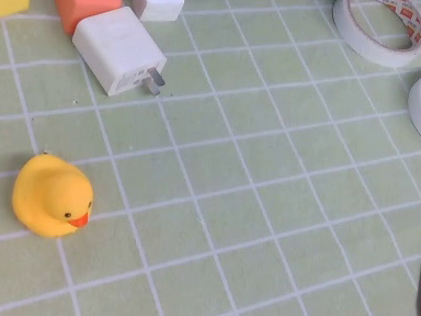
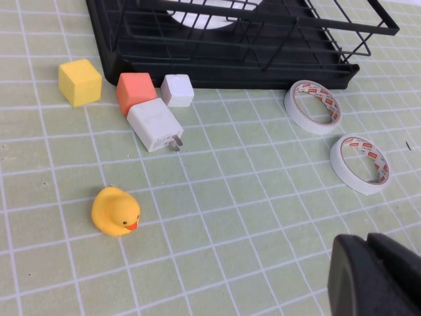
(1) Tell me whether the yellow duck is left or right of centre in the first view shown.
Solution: Left.
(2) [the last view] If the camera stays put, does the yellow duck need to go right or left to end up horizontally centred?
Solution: Right.
